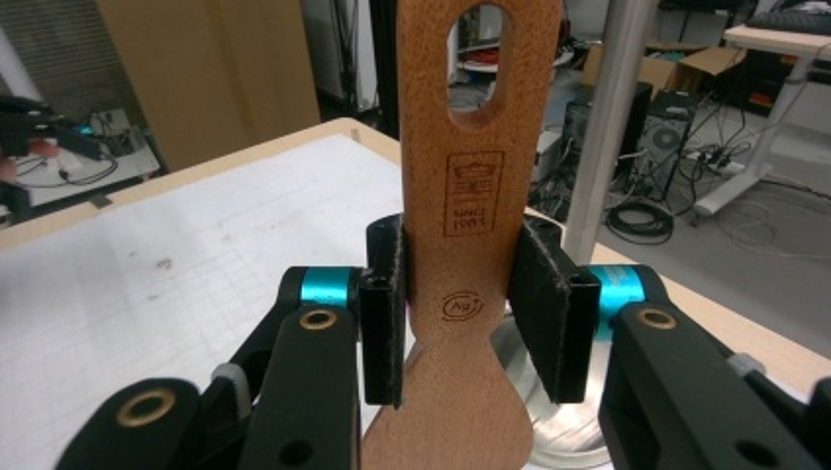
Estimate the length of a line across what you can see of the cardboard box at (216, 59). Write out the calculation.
Real size ~ 71.0 cm
Endpoints: (133, 87), (302, 31)
Size in the image = sqrt((302 - 133)**2 + (87 - 31)**2) = 178 px
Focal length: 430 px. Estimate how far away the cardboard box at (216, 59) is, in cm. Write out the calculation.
Distance = focal length * real size / size in the image = 430 * 71.0 / 178 = 171.5 cm
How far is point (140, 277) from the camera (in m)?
0.467
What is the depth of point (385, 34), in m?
1.374
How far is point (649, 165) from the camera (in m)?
1.564
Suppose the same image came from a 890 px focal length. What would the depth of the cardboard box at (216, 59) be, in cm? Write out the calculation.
Distance = focal length * real size / size in the image = 890 * 71.0 / 178 = 355.0 cm
